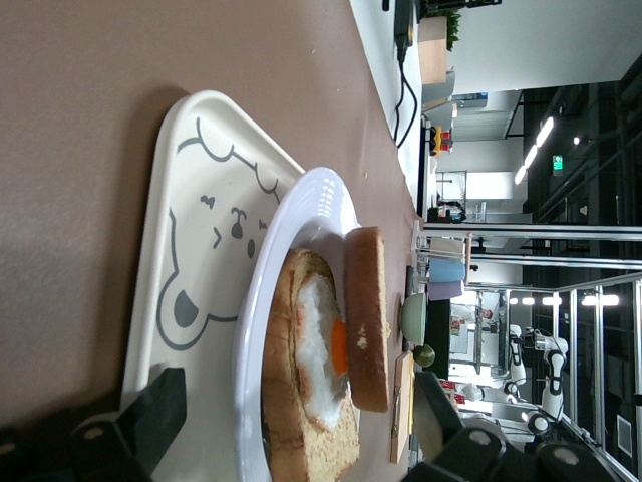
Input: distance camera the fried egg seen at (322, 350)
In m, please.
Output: 0.207 m
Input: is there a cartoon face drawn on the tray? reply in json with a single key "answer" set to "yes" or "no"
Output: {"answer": "yes"}
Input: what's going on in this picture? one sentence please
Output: a sideways view of a brown table with a plate of bread and a fried egg next to a white tray with a cartoon animal face, with dark gripper fingers at the edge and white robot arms in the background.
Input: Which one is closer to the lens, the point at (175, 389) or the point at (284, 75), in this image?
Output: the point at (175, 389)
